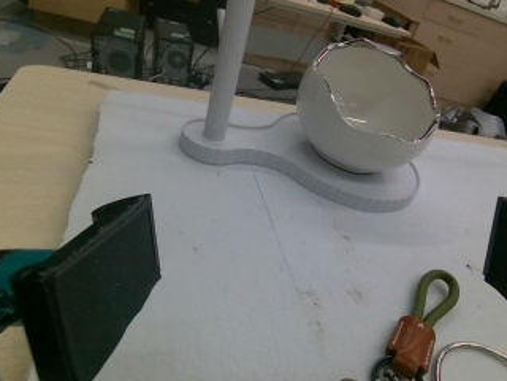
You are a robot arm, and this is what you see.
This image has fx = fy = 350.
Input: To centre the white bowl seen at (369, 115) in the next shot, should the wrist yaw left or right?
Output: Right
Input: If something struck the white bowl seen at (369, 115) on its right as seen in the photo, would the white bowl seen at (369, 115) move toward the edge or the middle of the frame?
Output: The middle
